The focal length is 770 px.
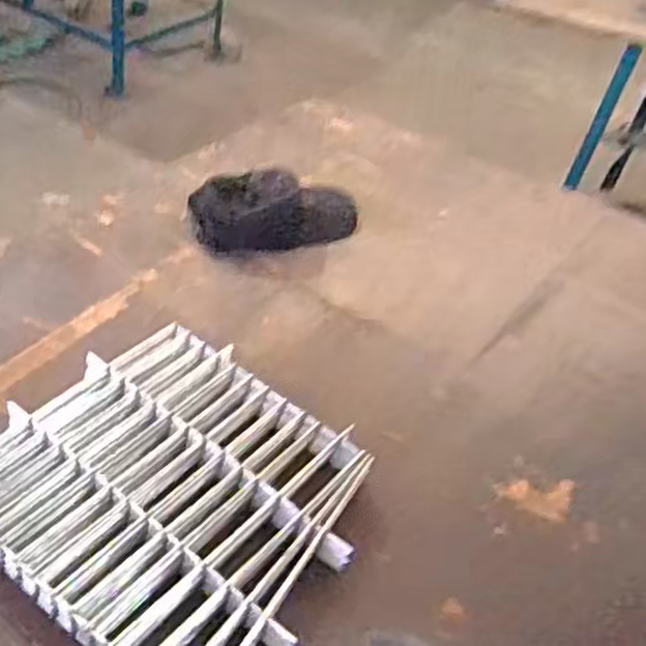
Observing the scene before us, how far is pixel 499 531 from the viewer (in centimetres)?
86.1

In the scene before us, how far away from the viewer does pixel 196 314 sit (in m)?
1.028

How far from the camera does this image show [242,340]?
1017mm

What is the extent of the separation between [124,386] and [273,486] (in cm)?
20.9

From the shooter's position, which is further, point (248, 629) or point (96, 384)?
point (96, 384)

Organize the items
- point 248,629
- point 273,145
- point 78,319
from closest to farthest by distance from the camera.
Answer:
1. point 248,629
2. point 78,319
3. point 273,145

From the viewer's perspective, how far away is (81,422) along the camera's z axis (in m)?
0.792

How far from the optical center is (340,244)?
48.31 inches

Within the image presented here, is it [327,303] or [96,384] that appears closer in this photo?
[96,384]

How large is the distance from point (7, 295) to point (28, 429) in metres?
0.273

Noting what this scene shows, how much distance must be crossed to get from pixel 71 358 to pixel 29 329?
0.093 metres

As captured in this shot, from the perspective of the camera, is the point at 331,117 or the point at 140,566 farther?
the point at 331,117

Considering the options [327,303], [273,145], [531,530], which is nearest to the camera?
[531,530]

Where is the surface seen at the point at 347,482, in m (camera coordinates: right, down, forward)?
(0.022, 0.167, 0.800)

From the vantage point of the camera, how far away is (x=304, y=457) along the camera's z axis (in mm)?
844

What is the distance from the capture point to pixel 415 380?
1016 mm

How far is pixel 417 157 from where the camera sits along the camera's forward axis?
55.96 inches

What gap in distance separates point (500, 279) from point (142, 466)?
672 mm

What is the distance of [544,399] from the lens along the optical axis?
1048mm

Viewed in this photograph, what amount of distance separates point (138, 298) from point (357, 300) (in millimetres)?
306

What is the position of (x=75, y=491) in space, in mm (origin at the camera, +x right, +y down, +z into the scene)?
(-250, 170, 735)

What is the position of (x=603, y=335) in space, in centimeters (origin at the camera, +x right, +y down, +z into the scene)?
(36.4, 2.3, 110.8)

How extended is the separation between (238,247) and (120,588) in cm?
58.9
